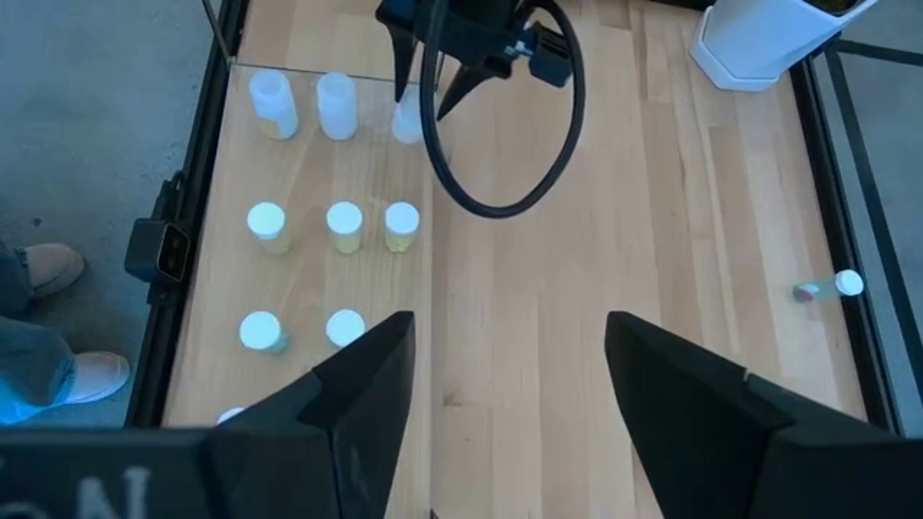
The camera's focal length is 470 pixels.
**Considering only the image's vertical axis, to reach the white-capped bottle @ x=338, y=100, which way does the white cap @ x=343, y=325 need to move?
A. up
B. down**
A

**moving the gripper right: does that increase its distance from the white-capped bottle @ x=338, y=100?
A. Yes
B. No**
A

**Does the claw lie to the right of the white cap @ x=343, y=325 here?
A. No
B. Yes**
B

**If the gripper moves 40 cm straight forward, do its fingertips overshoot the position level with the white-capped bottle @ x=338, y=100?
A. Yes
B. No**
A

